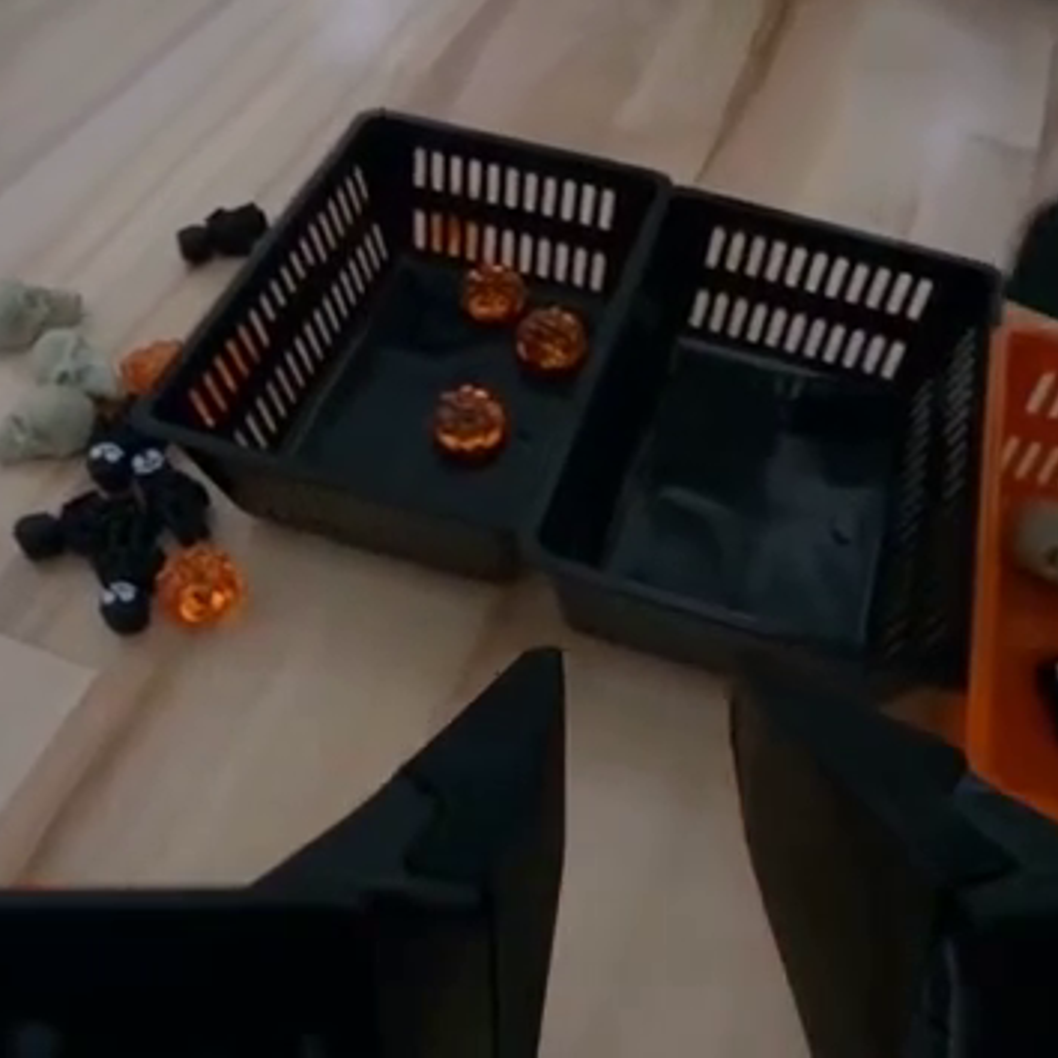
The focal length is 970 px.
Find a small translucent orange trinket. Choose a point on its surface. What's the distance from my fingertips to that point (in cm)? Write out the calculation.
Where the fingertips would meet: at (667, 698), depth ≈ 11.0 cm
Small translucent orange trinket: at (201, 584), depth ≈ 27.8 cm
Ahead = object depth - fingertip depth = 27.8 - 11.0 = 16.8 cm
Right of the fingertips ≈ -11.8 cm
Down from the fingertips ≈ -0.3 cm
Straight-line distance = sqrt(ahead^2 + right^2 + down^2) = sqrt(16.8^2 + (-11.8)^2 + (-0.3)^2) = 20.5 cm
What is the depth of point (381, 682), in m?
0.272
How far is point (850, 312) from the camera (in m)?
0.328
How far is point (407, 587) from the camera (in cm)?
28.9
